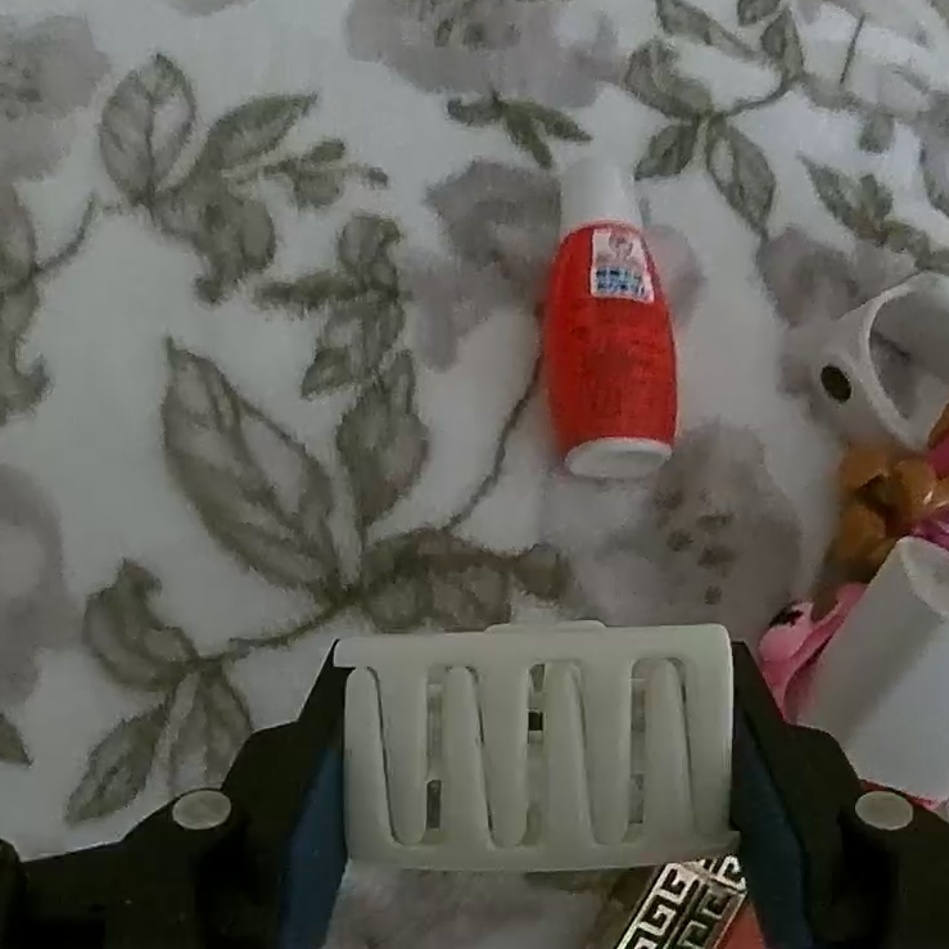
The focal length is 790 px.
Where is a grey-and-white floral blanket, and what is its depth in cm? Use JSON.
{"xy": [25, 298], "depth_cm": 14.7}
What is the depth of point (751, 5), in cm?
23.0
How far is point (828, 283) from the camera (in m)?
0.20
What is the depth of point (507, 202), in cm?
18.2
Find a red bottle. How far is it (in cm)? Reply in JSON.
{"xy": [611, 349], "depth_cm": 15.4}
